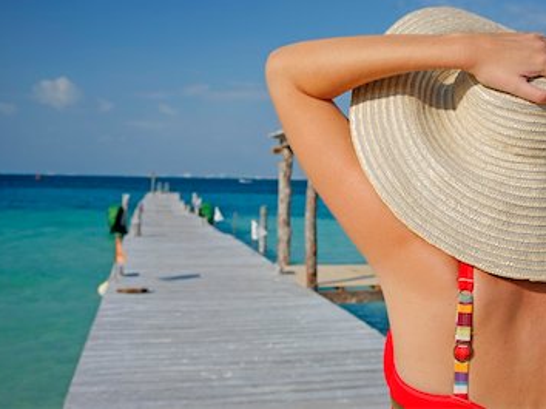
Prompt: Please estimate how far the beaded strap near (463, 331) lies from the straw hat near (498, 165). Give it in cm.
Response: ~24cm

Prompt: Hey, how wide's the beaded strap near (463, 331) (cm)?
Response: roughly 2cm

